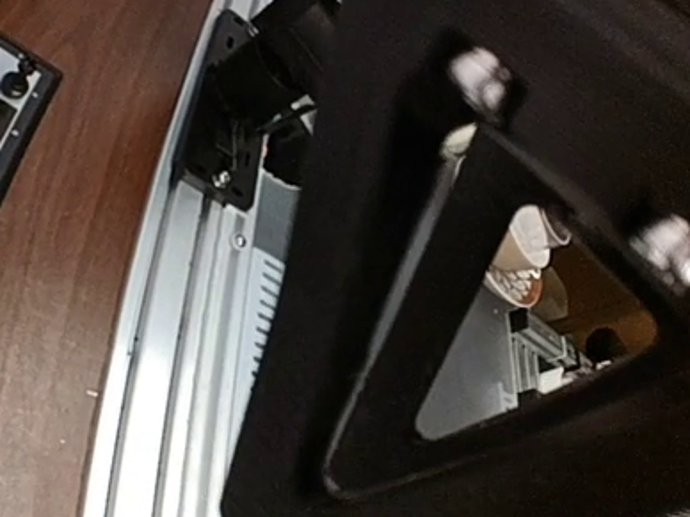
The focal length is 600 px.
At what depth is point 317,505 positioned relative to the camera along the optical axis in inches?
2.59

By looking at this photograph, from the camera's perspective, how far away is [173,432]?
330 millimetres

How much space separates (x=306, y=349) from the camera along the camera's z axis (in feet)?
0.207

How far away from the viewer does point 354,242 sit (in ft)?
0.187

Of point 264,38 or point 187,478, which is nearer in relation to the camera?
point 187,478

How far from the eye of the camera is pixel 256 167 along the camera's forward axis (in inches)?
18.20

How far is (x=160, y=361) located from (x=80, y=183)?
119 mm

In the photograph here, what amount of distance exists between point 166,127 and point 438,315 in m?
0.359

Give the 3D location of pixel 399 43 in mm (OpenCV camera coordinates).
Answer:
(5, -19, 50)

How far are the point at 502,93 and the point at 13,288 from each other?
305 mm

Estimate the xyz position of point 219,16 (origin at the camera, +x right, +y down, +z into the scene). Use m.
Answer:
(-0.113, -0.216, 0.499)

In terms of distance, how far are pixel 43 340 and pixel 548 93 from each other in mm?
307

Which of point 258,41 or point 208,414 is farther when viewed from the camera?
point 258,41

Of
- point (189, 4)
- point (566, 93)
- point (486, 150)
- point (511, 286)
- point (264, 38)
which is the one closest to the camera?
point (566, 93)

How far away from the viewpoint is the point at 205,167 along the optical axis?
41.7cm

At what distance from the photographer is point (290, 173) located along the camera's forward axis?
49.9 cm

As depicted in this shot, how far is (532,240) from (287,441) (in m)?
0.661

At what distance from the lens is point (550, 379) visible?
2.503 feet

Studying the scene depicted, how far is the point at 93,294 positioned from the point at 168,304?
52 millimetres

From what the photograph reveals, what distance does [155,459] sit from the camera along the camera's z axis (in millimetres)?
315

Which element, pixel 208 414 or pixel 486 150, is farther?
pixel 208 414

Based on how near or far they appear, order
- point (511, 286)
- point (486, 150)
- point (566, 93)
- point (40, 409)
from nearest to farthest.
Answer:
point (566, 93) → point (486, 150) → point (40, 409) → point (511, 286)

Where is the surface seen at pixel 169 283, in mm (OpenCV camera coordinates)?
(-111, 16, 369)
